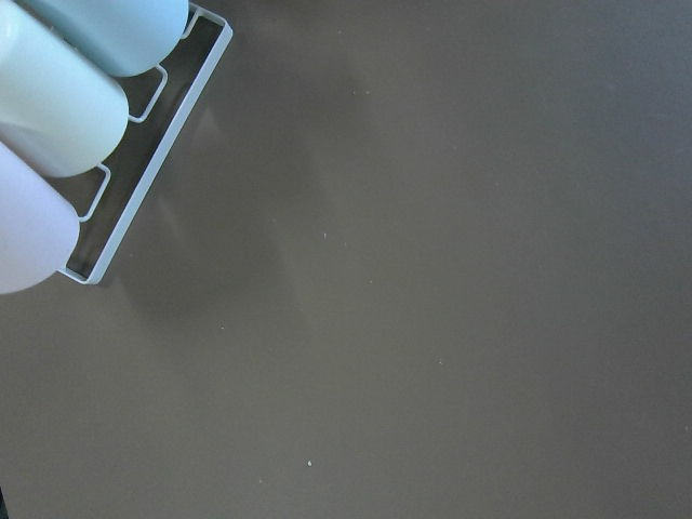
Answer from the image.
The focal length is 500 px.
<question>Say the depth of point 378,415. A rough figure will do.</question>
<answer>36 centimeters</answer>
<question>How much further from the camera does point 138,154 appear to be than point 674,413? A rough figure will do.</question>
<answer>5 centimeters</answer>
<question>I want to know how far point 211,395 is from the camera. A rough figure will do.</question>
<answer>37 centimeters</answer>
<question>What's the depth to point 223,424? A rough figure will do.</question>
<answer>37 centimeters</answer>
